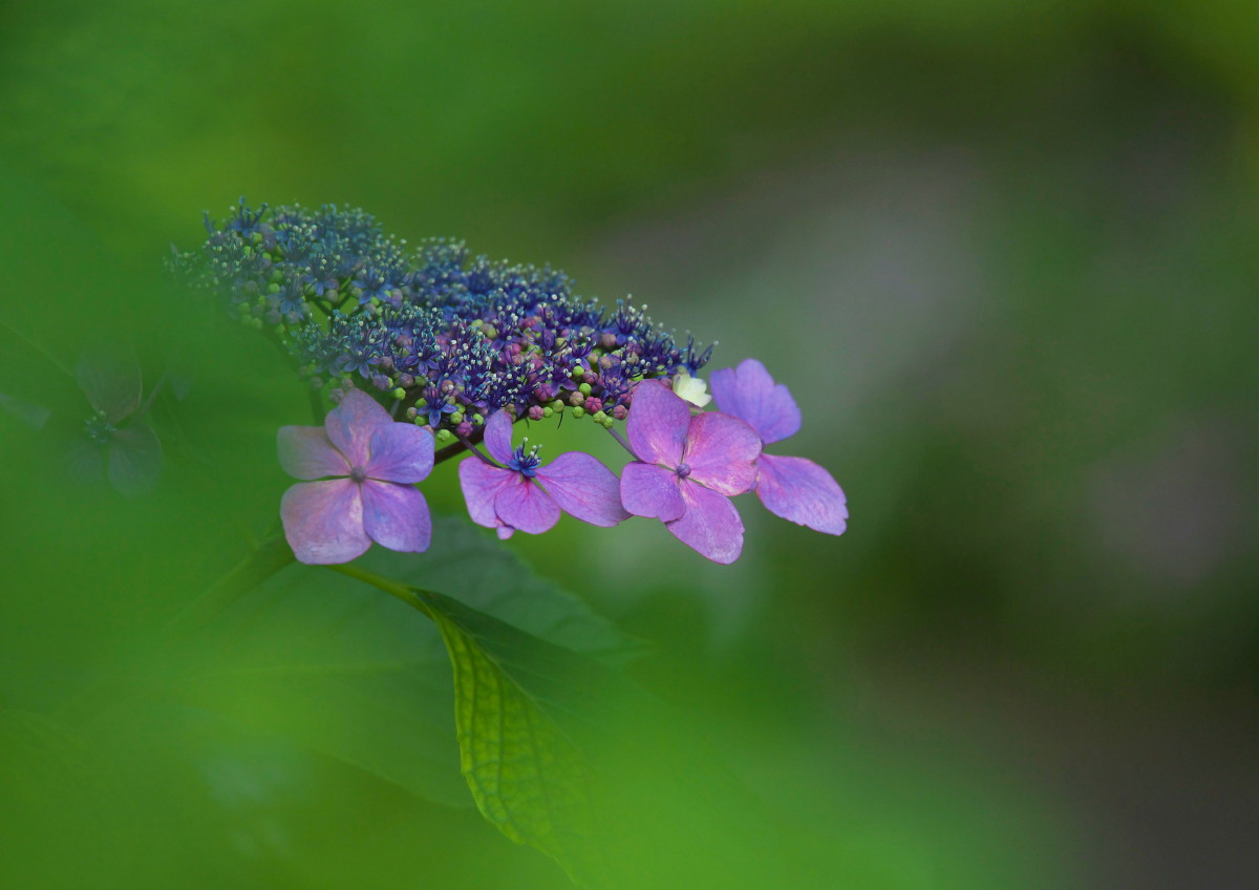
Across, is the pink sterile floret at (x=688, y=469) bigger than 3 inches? No
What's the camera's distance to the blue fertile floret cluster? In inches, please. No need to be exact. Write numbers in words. Ten inches
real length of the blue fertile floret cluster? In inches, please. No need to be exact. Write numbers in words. Four inches
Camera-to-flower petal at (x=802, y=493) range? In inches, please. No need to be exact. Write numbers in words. Ten inches
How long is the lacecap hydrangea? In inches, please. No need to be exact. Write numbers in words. Five inches
